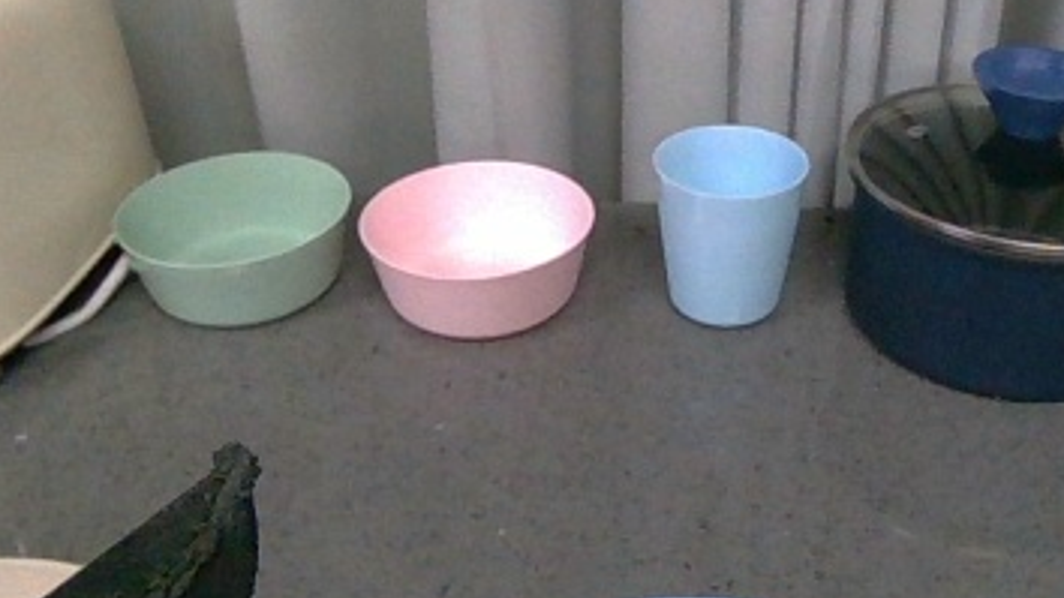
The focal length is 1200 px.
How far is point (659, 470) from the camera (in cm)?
50.8
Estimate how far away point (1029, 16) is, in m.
0.667
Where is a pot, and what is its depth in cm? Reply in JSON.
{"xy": [1026, 220], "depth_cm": 51.8}
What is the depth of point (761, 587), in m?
0.453
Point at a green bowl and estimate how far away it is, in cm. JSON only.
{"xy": [272, 205], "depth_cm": 66.1}
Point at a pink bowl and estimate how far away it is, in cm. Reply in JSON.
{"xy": [473, 244], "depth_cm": 64.3}
